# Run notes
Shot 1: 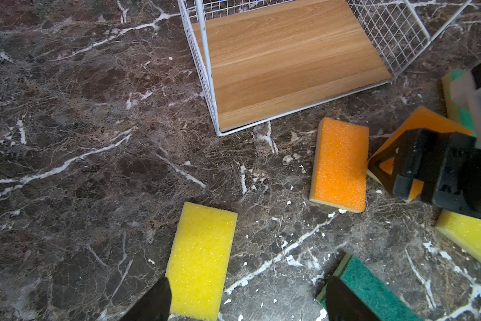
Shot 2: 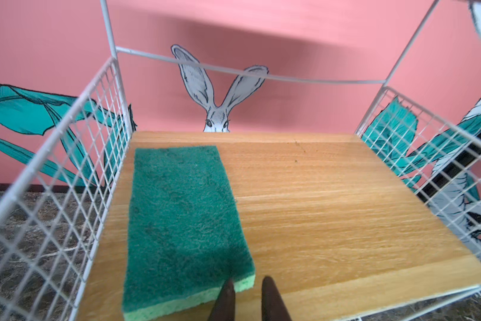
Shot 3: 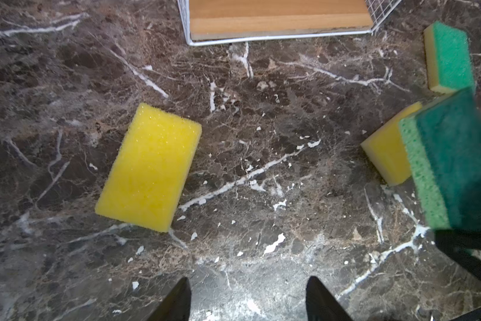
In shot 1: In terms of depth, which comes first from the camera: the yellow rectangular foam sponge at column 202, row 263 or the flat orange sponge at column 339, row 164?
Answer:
The yellow rectangular foam sponge
